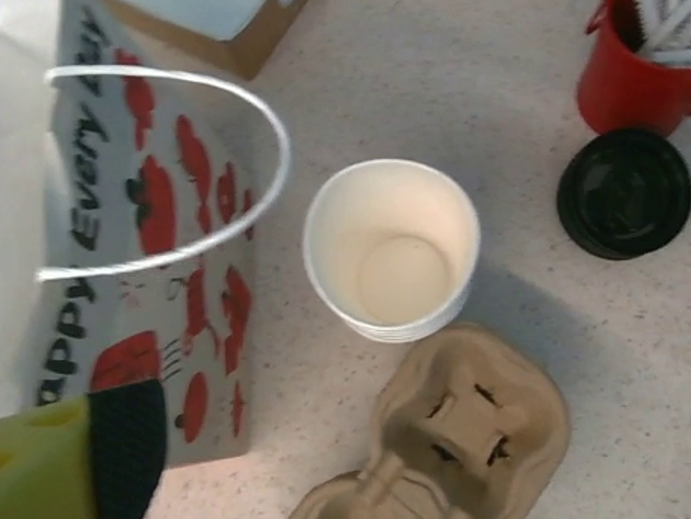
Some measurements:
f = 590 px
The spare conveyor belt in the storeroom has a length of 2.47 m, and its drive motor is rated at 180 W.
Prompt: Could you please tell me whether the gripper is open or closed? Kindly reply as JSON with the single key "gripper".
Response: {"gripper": "open"}

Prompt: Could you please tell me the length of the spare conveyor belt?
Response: 2.47 m

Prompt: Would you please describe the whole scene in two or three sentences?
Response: A pale speckled counter holds a white paper cup, a brown molded drink carrier, a black lid and a red container with white-wrapped items in it. On the left stands a bag with red pictures, dark lettering and a white handle. Part of a yellow-green gripper finger with a black pad shows at the lower left.

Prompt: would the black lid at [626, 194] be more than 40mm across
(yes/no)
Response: Yes.

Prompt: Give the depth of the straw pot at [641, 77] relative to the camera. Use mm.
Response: 407

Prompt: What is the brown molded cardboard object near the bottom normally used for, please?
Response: Carrying drinks in cups

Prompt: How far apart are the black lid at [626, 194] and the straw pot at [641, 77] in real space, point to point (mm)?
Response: 82

